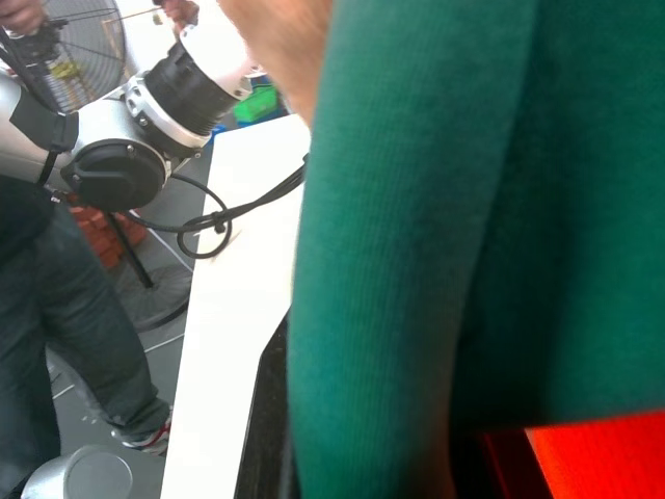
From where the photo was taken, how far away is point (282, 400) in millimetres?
62

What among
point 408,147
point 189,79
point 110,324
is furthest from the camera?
point 110,324

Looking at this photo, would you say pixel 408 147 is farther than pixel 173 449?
No

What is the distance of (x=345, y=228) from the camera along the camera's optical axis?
2.12 inches

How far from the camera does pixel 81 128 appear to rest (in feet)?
0.92

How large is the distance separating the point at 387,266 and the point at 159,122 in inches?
10.69

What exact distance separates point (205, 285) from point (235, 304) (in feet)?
0.14

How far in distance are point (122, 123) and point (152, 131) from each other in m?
0.02

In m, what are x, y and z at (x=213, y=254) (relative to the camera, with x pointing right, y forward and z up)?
(-0.114, 0.410, -0.005)

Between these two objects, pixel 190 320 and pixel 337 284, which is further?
pixel 190 320

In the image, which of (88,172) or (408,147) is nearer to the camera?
(408,147)

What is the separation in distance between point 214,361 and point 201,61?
0.21 m

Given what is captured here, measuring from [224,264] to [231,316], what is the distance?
0.233 feet

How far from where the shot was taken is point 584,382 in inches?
2.33

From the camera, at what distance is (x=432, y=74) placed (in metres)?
0.05

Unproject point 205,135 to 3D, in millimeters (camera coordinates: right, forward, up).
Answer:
(-88, 294, 81)

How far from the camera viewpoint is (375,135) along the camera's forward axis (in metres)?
0.05

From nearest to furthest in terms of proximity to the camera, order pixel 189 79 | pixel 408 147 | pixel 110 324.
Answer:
pixel 408 147 → pixel 189 79 → pixel 110 324

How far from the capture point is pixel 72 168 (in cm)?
28.1

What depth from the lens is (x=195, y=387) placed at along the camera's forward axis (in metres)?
0.30

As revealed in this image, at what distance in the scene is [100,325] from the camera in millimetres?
812

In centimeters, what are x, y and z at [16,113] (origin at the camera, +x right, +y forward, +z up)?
(-20.1, 26.2, 8.8)
